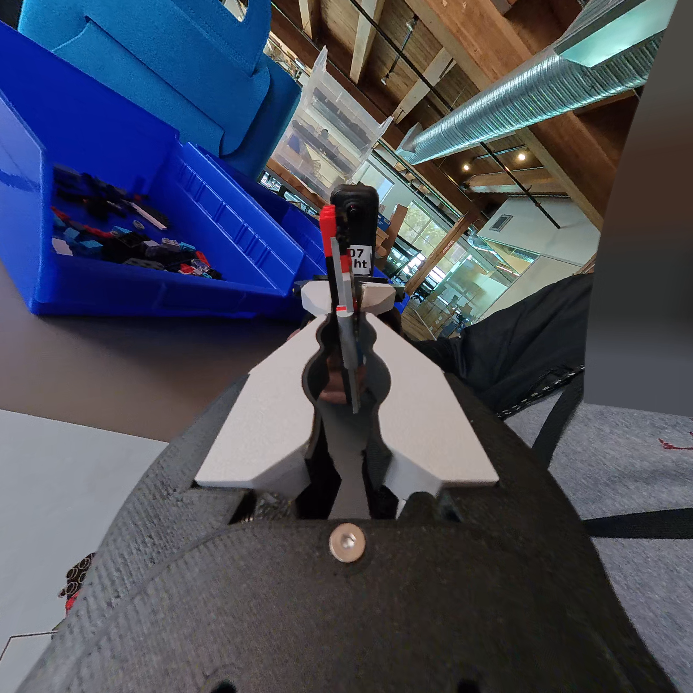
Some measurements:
Prompt: Which of these two is further from the camera: the blue bin at (x=150, y=292), the spot at pixel (x=555, y=70)?
Response: the spot at pixel (x=555, y=70)

Prompt: Which of these two is further from the camera: the spot at pixel (x=344, y=230), the spot at pixel (x=678, y=541)?
Response: the spot at pixel (x=678, y=541)

Prompt: Which of these two is further from the camera: the spot at pixel (x=274, y=326), the spot at pixel (x=593, y=151)?
Response: the spot at pixel (x=593, y=151)

Prompt: Which of these two is further from the camera: the spot at pixel (x=177, y=236), the spot at pixel (x=475, y=456)?
Response: the spot at pixel (x=177, y=236)

Prompt: If you stretched a string from the spot at pixel (x=344, y=230) straight to the blue bin at (x=150, y=292), how long would it be, in mm? Roughly is fine.
Response: 165 mm

